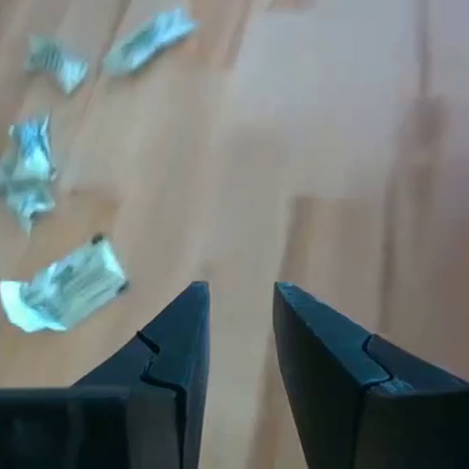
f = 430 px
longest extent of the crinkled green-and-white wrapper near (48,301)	5.7 cm
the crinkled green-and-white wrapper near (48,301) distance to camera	20.5 cm
